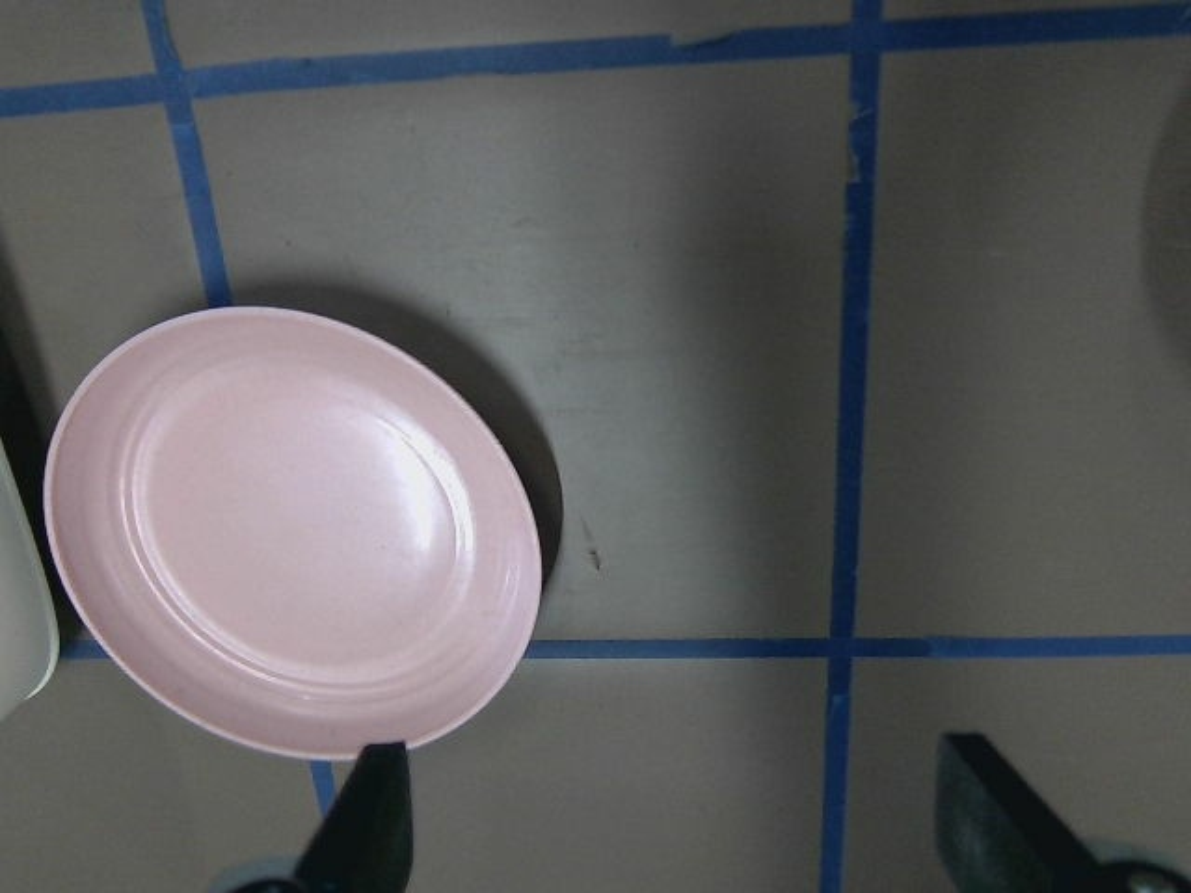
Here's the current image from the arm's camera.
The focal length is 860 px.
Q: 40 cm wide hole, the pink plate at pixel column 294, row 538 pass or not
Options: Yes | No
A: Yes
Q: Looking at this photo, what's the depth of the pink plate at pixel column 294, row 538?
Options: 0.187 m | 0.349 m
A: 0.349 m
